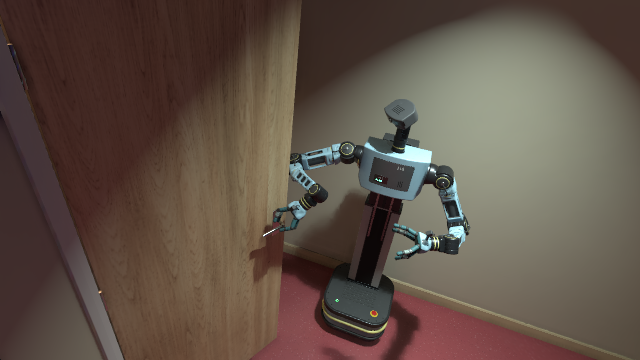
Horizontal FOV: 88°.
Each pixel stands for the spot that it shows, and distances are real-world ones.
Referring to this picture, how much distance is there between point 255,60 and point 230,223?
64.1 centimetres

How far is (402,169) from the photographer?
1.567 metres

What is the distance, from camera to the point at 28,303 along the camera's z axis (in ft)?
2.755

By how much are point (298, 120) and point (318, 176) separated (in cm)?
41.6

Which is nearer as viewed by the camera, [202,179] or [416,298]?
[202,179]

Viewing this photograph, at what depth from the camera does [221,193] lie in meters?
1.241

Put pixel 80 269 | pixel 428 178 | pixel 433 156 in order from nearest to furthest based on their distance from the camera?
1. pixel 80 269
2. pixel 428 178
3. pixel 433 156

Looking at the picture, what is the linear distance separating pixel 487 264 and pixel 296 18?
1.959 meters

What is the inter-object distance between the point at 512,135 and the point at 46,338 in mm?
2091

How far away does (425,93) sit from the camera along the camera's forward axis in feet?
5.993

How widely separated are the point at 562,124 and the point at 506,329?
5.041ft

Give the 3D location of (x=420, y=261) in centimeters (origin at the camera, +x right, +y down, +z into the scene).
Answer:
(71.9, 58.3, 238.9)

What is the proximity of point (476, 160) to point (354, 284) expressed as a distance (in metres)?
1.116

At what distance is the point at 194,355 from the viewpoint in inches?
62.21

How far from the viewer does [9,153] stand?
27.91 inches

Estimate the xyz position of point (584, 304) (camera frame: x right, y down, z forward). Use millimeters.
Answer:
(1684, 793, 2125)

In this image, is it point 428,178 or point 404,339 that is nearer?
point 428,178

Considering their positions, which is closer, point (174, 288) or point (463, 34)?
point (174, 288)

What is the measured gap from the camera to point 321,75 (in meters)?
1.971

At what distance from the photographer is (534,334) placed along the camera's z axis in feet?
7.710

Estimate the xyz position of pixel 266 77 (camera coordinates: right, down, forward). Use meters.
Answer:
(-0.184, -0.353, 1.150)

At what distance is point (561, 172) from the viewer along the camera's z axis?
1.792 metres

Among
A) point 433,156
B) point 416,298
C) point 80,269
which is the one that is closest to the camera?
point 80,269
